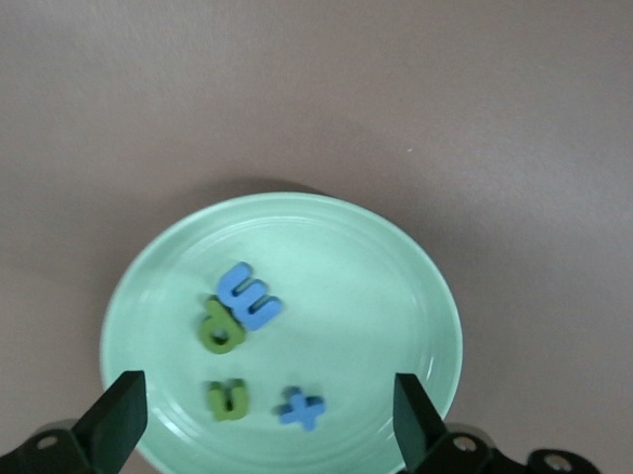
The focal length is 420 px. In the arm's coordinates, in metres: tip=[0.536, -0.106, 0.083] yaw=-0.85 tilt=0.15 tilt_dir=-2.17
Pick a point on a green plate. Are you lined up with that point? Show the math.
Green plate: at (379, 277)
Going straight down, the gripper lands at: (272, 313)
Error right in the picture ~ 0.063 m
Error up in the picture ~ 0.018 m
Picture right, in the arm's axes = (cos(yaw), sin(yaw)) = (cos(-0.85), sin(-0.85)) = (0.660, -0.751)
Picture up, in the arm's axes = (-sin(yaw), cos(yaw)) = (0.751, 0.660)
Move = error right * picture right + error up * picture up = 0.063 * (0.660, -0.751) + 0.018 * (0.751, 0.660) = (0.055, -0.035) m
Goal = tip + move = (0.536, -0.106) + (0.055, -0.035) = (0.591, -0.141) m
Distance to move = sqrt(0.055**2 + (-0.035)**2) = 0.065 m
Lined up (within 0.02 m)? 0.065 >= 0.02, so no
